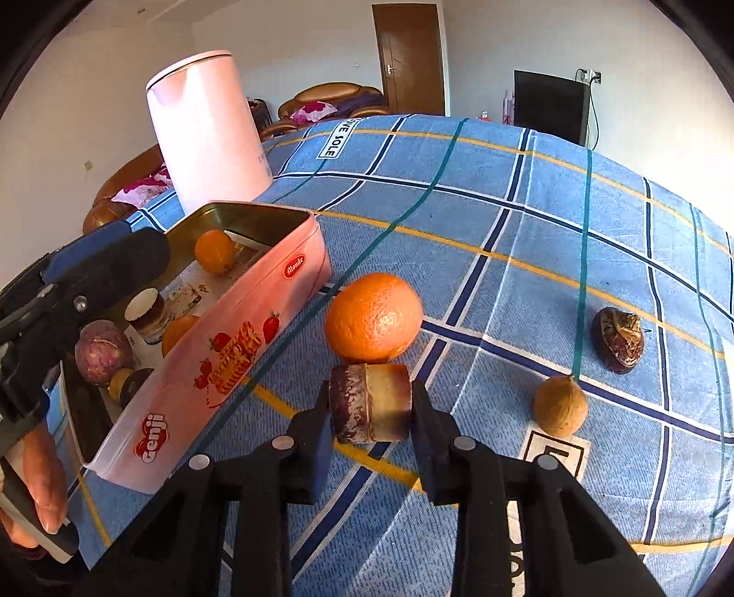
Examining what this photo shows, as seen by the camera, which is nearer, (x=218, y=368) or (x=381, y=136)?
(x=218, y=368)

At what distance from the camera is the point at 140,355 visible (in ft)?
0.537

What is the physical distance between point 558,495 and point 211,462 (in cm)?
9.5

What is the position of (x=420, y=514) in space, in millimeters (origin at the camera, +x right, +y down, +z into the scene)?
(20, 79, 91)

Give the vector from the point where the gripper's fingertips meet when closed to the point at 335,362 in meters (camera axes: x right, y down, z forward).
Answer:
(-0.020, -0.012, 0.017)

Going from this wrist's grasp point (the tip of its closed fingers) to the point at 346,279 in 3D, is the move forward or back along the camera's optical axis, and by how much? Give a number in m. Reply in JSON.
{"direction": "forward", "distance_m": 0.058}

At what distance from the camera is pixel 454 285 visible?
0.171 meters

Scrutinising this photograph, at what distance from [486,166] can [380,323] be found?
0.232m

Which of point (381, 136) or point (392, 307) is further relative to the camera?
point (381, 136)

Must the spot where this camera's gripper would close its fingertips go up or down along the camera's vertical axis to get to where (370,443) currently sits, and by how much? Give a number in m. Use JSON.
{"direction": "down", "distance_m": 0.019}

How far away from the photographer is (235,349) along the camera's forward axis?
13.6 centimetres

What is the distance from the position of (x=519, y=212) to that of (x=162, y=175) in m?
2.688

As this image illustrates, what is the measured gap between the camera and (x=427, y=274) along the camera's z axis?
0.181m

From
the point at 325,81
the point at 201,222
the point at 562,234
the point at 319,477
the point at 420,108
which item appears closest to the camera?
the point at 319,477

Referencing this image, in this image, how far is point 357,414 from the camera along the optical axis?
0.326ft

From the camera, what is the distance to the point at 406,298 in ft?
0.387

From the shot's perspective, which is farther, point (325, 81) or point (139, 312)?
point (325, 81)

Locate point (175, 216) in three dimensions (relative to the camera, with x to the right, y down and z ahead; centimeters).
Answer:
(-29.5, -15.1, 33.2)

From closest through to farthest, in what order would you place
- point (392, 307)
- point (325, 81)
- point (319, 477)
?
point (319, 477) < point (392, 307) < point (325, 81)

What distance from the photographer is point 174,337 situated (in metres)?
0.129

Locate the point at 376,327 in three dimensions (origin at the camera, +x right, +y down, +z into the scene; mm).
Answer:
(3, 4, 115)

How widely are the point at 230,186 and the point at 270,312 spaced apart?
0.786 feet

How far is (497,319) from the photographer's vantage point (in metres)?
0.150

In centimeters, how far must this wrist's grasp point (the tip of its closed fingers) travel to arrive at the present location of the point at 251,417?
6.5

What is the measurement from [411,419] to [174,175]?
38.3cm

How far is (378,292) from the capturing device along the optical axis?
117mm

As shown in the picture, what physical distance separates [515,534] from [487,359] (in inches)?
3.47
